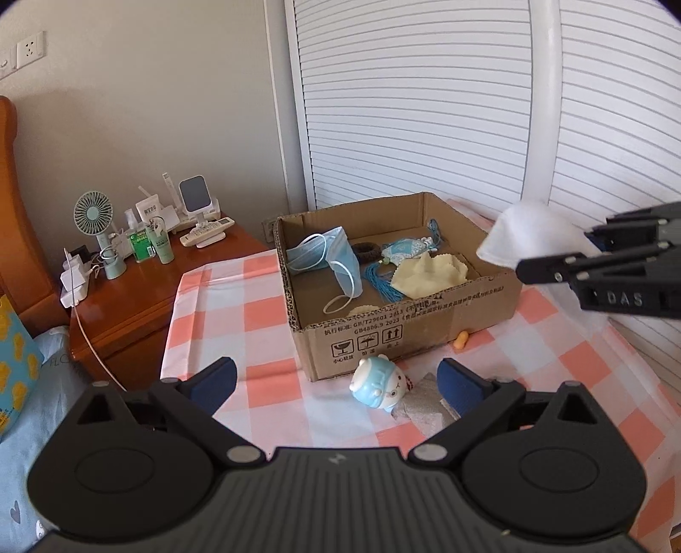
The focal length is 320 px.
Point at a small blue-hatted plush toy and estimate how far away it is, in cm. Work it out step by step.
Location: (379, 383)
Endpoints: (361, 403), (394, 364)
Span in pixels = √((394 − 361)² + (403 − 364)²) = 51 px
Real span ≈ 4.4 cm
Depth = focal length × real span / span in pixels = 320 × 4.4 / 51 = 27.6 cm
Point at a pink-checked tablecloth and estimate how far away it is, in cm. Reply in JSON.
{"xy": [221, 306], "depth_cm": 41.5}
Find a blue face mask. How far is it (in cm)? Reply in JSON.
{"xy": [328, 260], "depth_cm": 36.4}
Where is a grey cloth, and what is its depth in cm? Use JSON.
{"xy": [422, 402], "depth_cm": 24.9}
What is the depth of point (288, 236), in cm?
47.1
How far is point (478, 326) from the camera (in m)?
0.32
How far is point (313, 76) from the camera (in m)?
0.79
